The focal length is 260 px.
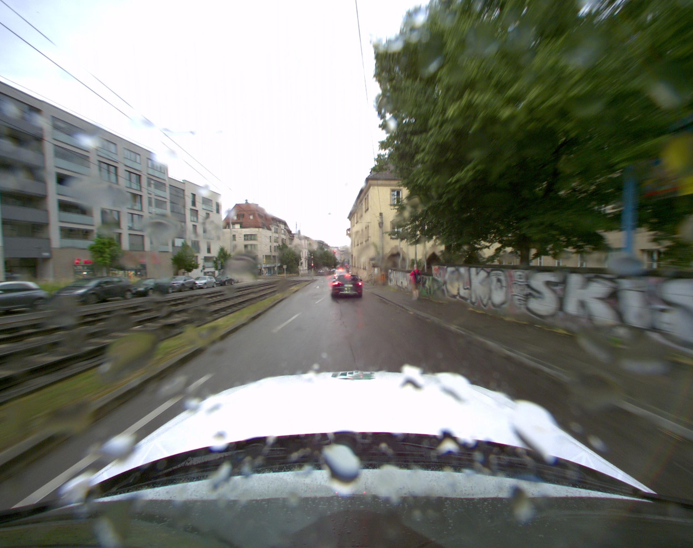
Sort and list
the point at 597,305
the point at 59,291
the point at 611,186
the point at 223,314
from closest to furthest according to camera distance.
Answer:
1. the point at 597,305
2. the point at 611,186
3. the point at 223,314
4. the point at 59,291

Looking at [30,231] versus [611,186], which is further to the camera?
[30,231]

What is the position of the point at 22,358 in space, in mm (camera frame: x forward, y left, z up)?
(5105, 6157, -1584)

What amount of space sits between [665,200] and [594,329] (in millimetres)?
2906

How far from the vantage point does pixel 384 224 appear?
30857 mm

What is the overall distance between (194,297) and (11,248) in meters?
22.8

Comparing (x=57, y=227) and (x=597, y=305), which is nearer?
(x=597, y=305)

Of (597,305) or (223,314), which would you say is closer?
(597,305)

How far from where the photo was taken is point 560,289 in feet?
19.3

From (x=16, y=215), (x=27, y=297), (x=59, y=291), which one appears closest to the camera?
(x=27, y=297)

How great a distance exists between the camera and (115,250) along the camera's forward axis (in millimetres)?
26732

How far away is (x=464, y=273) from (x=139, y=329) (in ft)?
36.0

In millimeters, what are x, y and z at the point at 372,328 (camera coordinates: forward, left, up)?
(7491, -750, -1535)

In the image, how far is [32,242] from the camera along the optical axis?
2670cm

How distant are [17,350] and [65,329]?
2.39 metres

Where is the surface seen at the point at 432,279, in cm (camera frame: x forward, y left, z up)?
(1316, -434, -27)

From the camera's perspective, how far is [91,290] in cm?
1563

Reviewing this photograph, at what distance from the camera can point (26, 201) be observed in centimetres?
2826

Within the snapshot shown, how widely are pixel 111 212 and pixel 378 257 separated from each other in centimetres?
3506

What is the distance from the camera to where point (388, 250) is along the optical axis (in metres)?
31.1

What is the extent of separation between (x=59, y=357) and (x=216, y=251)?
5595 centimetres

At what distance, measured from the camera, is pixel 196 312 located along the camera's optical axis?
11445 mm

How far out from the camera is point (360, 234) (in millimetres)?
41168
